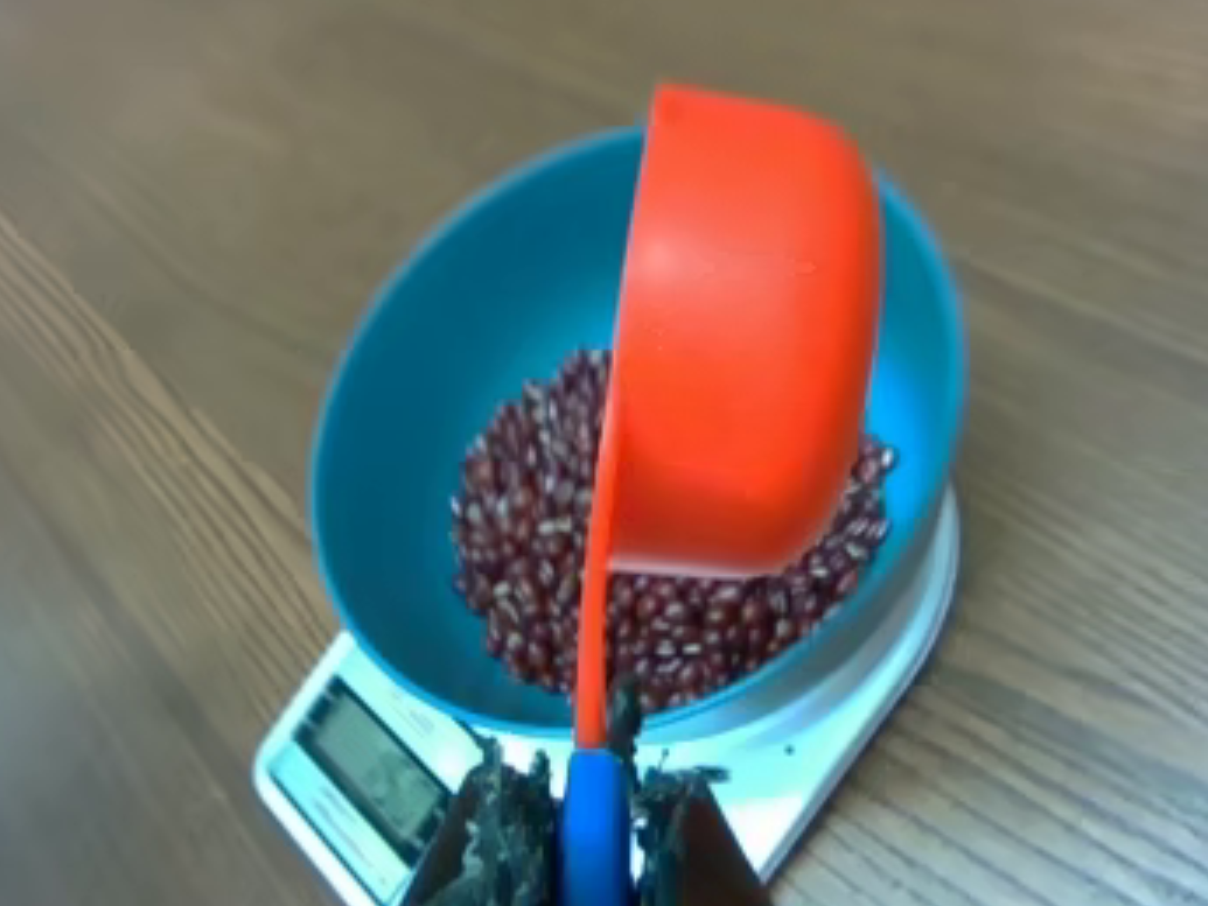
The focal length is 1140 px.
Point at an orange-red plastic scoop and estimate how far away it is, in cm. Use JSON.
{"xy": [754, 243], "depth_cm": 13.8}
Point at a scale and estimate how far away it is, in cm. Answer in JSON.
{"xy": [365, 757], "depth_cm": 34.9}
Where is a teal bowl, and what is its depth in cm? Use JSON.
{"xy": [498, 299], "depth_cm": 33.9}
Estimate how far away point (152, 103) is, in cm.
62.2
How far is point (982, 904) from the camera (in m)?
0.285
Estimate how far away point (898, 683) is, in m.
0.301
